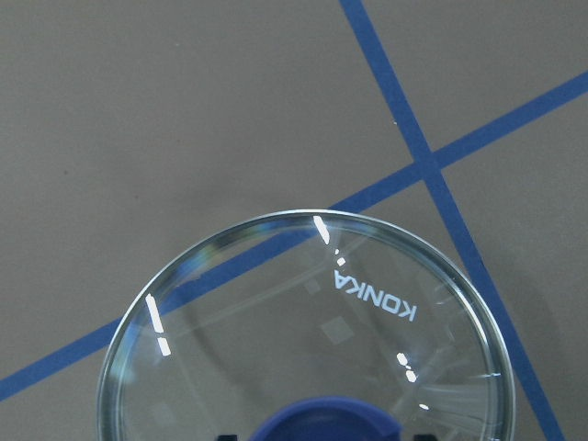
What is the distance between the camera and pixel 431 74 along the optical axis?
0.221 m

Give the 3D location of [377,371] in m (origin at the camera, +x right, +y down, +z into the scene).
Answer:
(0.043, 0.078, 0.222)

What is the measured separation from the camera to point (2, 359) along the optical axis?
22.0 centimetres

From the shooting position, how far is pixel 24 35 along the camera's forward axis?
0.203 m

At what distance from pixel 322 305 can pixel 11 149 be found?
6.83 inches

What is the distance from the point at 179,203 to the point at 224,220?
0.024 metres

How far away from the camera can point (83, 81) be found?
0.208m

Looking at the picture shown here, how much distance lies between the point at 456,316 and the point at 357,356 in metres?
0.054

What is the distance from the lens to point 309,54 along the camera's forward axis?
215 mm

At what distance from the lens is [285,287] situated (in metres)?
0.223

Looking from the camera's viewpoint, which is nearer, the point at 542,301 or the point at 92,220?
the point at 92,220

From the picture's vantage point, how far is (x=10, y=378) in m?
0.222

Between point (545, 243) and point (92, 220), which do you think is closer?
point (92, 220)

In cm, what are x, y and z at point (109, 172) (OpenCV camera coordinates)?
(-9.2, -2.5, 21.4)

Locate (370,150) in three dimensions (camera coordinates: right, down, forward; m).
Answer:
(0.040, -0.038, 0.223)

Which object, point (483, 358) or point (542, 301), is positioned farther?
point (542, 301)

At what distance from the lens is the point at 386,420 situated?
0.148 meters

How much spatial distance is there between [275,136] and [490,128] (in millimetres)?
115

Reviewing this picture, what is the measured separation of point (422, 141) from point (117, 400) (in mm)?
202

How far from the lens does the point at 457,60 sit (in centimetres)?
22.2

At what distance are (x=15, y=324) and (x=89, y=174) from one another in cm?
8.7
